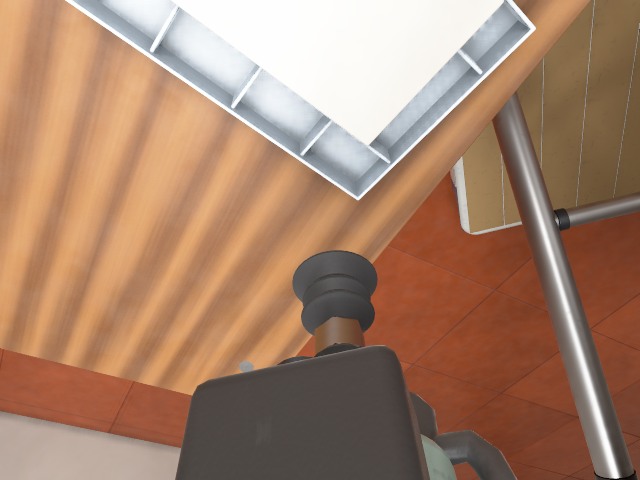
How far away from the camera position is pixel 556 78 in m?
1.021

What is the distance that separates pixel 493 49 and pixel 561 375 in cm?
206.8

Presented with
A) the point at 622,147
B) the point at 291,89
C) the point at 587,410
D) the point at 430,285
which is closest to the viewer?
the point at 291,89

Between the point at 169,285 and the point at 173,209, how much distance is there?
0.339 feet

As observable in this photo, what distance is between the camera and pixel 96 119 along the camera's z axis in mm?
373

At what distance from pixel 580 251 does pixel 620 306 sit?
386mm

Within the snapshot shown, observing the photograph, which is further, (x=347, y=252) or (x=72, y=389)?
(x=72, y=389)

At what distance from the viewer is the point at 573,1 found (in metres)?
0.329

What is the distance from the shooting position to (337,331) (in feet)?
0.371

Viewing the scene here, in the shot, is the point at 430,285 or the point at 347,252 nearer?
the point at 347,252

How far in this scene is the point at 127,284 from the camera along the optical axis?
492 mm

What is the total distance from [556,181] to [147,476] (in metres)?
2.130

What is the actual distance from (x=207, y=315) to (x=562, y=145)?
99.3 centimetres

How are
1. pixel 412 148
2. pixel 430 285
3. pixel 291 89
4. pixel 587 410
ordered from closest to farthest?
pixel 291 89 → pixel 412 148 → pixel 587 410 → pixel 430 285

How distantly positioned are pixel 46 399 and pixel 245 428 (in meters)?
2.369

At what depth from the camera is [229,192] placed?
0.422 metres

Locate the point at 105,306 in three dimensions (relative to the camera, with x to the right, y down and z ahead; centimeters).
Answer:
(-23.9, 7.4, 51.3)

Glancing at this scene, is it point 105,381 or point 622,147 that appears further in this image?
point 105,381

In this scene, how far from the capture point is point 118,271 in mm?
480

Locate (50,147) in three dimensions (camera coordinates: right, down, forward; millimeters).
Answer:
(-227, -78, 387)

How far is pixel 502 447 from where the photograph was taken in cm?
244.5

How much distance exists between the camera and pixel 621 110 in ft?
3.528

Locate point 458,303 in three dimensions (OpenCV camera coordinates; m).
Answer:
(0.511, 0.234, 1.699)
